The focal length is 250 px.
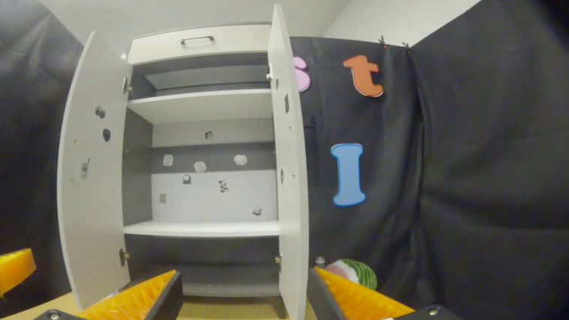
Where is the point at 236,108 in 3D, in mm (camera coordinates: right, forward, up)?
(-180, 884, 226)

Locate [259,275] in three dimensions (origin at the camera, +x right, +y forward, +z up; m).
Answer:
(-0.084, 0.837, -0.514)

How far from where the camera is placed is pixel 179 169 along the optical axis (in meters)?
0.947

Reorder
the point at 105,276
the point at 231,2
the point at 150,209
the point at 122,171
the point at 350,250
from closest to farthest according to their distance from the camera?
the point at 105,276
the point at 122,171
the point at 150,209
the point at 350,250
the point at 231,2

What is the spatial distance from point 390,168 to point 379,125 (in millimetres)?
255

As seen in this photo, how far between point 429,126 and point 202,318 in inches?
55.48

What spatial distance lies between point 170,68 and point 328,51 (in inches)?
34.37

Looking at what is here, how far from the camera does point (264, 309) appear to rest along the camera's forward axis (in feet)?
2.225

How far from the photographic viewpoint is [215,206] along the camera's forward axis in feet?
3.136

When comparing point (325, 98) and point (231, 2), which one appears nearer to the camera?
point (325, 98)

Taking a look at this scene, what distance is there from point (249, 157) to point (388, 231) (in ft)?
2.739

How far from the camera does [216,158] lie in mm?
990

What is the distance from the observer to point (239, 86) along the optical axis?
1.004 meters

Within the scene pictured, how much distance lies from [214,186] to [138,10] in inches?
76.75

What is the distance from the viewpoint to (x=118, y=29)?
5.063ft

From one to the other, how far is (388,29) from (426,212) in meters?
1.438

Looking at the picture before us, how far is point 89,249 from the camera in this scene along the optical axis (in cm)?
37.6

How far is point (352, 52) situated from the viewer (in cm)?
123.1

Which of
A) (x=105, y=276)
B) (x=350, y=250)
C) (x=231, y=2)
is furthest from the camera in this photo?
(x=231, y=2)

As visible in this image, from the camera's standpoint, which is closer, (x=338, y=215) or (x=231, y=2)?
(x=338, y=215)

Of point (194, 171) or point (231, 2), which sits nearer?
point (194, 171)

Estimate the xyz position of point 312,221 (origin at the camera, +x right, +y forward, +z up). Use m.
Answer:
(0.142, 1.102, -0.326)

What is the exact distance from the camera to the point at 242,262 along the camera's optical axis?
38.57 inches
